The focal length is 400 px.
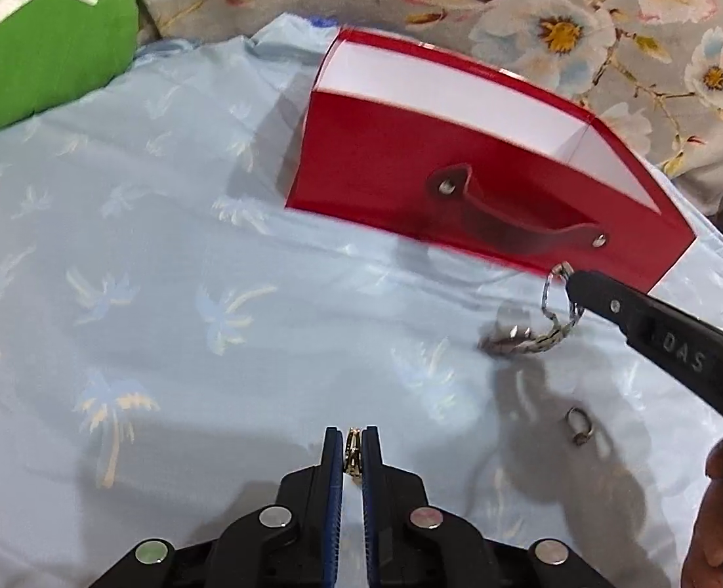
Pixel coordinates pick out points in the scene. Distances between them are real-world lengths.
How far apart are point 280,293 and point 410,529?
0.163m

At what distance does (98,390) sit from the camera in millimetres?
152

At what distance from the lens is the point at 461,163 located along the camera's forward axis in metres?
0.238

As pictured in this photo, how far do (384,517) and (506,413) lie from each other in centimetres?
14.3

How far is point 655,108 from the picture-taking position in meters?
0.504

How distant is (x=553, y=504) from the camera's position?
0.542 feet

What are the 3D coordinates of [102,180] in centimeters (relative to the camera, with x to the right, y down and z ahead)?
(-19.5, -9.1, 25.4)

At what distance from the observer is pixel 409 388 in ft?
0.636

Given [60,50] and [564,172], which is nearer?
[564,172]

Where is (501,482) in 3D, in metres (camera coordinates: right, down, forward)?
(0.068, 0.088, 0.169)

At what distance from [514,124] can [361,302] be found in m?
0.359

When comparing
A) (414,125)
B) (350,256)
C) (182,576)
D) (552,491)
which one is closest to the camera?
(182,576)

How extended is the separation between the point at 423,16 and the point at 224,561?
1.991 feet

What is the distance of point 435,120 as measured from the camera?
0.720 ft

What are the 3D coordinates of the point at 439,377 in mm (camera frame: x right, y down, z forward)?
(41, 43, 203)

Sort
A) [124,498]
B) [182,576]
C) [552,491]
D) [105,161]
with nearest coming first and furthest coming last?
1. [182,576]
2. [124,498]
3. [552,491]
4. [105,161]

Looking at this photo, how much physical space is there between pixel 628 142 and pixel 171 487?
803mm

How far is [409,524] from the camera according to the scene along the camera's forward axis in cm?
7.2

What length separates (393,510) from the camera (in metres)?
0.078

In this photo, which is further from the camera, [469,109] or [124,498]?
[469,109]

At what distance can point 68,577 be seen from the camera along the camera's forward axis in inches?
3.70

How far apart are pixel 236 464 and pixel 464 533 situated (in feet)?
0.361

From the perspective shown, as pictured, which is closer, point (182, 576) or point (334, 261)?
point (182, 576)
